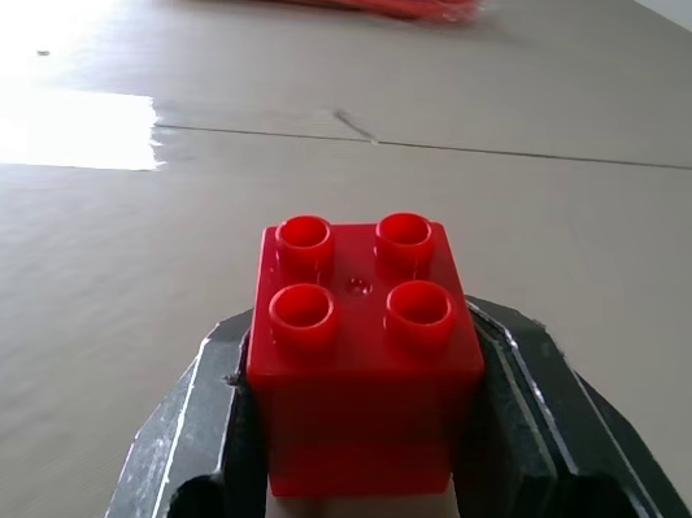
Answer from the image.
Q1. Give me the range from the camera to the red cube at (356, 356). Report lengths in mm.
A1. I'd estimate 67 mm.

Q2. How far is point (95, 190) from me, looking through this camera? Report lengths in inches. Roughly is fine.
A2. 6 in from the camera.

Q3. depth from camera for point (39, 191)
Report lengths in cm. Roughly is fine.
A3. Point (39, 191) sits about 15 cm away.

